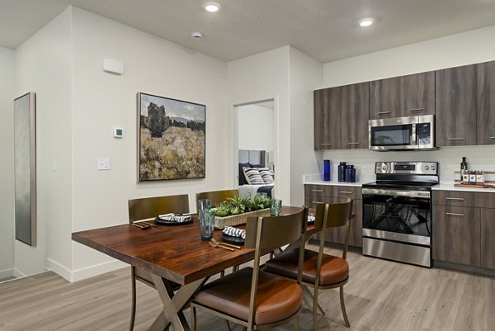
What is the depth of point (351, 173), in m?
4.39
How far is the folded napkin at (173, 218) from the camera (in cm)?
217.0
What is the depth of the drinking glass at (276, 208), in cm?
204.7
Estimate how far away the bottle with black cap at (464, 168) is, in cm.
366.7
